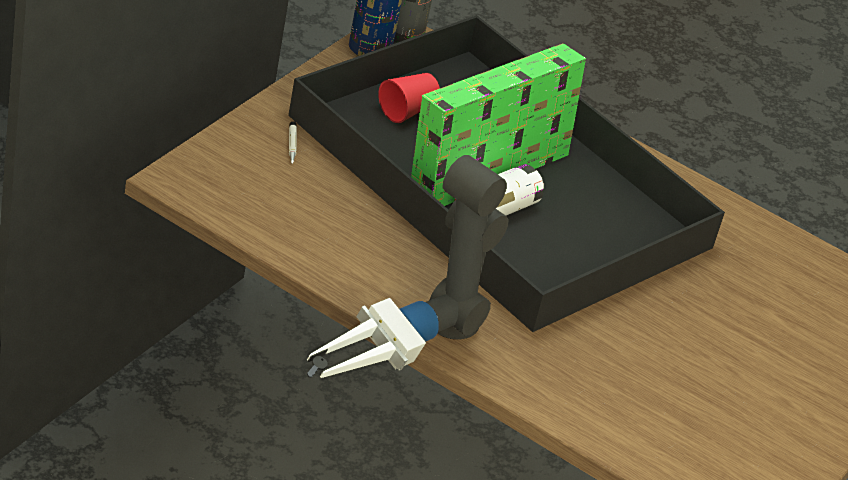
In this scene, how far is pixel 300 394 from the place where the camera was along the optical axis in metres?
4.338

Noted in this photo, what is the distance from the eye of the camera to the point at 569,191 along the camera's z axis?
366.7 centimetres

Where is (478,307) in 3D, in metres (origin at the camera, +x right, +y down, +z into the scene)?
(0.079, 0.097, 3.269)

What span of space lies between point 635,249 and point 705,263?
114 millimetres

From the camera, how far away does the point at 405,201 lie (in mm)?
3528

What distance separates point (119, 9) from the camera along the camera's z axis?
12.026 feet

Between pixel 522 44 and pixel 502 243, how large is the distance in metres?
1.917

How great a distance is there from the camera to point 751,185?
5112mm

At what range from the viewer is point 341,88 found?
12.278ft

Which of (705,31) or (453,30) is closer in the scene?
(453,30)

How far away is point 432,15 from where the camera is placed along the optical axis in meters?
5.418

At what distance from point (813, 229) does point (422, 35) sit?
1.527 metres

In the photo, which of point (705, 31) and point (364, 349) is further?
point (705, 31)

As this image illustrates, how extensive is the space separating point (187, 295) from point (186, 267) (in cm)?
8.4

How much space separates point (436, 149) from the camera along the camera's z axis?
3494 mm

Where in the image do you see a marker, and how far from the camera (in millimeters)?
[292, 140], 3629 millimeters

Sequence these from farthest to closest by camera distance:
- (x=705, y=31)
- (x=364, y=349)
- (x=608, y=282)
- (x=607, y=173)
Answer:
(x=705, y=31)
(x=364, y=349)
(x=607, y=173)
(x=608, y=282)

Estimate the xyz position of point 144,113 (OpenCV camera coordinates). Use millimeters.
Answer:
(-481, -218, 3901)
